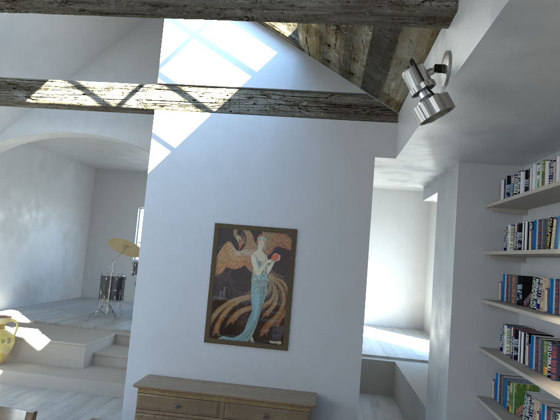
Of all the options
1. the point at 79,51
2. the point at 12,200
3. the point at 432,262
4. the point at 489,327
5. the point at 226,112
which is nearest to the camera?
the point at 489,327

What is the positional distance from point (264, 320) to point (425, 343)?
17.1 feet

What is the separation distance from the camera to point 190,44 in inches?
179

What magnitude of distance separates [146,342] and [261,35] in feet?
9.71

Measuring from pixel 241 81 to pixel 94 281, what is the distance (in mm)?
8120

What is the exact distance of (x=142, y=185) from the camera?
439 inches

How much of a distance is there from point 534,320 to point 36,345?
19.4 feet

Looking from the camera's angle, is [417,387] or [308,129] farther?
[417,387]

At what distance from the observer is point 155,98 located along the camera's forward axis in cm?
454

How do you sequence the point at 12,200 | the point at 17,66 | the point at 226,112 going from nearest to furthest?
the point at 226,112, the point at 17,66, the point at 12,200

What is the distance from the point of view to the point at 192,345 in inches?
168

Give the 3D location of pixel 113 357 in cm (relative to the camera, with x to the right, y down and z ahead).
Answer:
(-225, 200, 661)

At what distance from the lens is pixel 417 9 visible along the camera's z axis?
238 cm

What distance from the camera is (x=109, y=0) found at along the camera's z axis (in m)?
2.54

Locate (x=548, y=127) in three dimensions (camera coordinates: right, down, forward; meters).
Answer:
(1.66, -0.51, 3.02)

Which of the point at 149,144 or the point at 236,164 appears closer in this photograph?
the point at 236,164

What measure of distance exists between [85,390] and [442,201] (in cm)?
466

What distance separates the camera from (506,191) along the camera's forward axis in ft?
13.2

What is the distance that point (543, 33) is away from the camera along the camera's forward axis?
1.84 meters

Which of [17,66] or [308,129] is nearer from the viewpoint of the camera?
[308,129]

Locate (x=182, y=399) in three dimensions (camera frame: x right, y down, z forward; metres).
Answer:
(-0.78, 1.52, 3.91)

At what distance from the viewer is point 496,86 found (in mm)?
2405

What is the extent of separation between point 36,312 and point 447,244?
711cm
